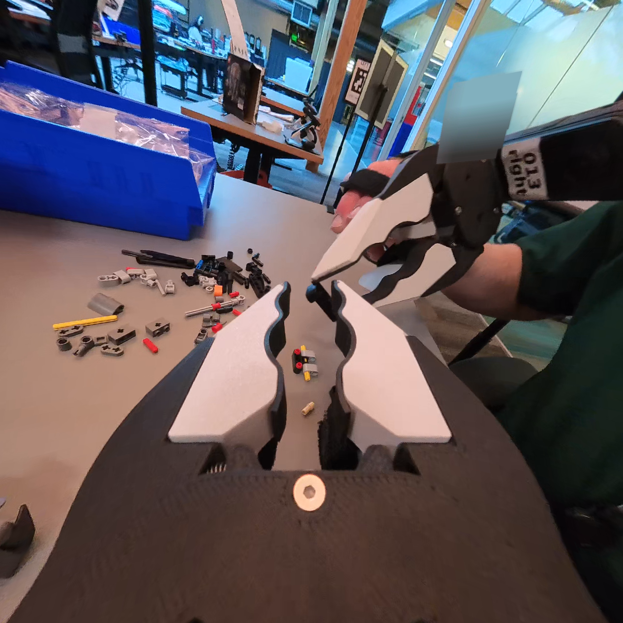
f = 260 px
1. Which is farther away in this picture, the yellow rod @ 84,322 or the blue bin @ 101,162?
The blue bin, it's more distant.
2. So how far away from us is the tan pin @ 308,408 in this picture?
Maybe 213 millimetres.
3. Tell me how much more distant the counter @ 303,215 is than point 561,125.
By about 384 millimetres.
4. Which of point 544,164 and point 378,436 is at the front, depth-wise?
Pretty sure it's point 378,436.
